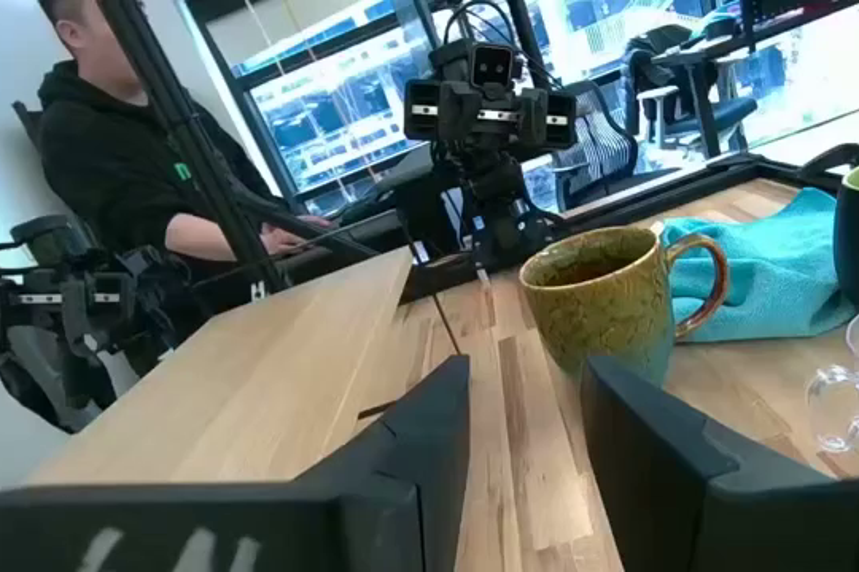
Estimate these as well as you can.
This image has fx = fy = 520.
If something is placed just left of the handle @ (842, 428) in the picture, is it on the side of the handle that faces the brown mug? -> yes
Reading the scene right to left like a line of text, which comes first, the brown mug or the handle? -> the handle
